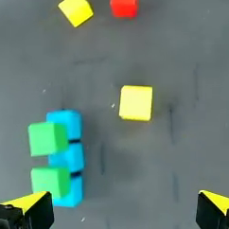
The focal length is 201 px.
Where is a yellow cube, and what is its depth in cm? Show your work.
Position in the image: (136, 102)
Edges: (135, 120), (137, 85)
Apparent size = sqrt((137 - 135)**2 + (120 - 85)**2) = 35 px
Physical size ~ 3.6 cm
Distance from the camera = focal length * physical size / apparent size = 201 * 3.6 / 35 = 20.7 cm
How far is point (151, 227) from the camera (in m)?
0.220
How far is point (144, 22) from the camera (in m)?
0.238
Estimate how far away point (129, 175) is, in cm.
22.7
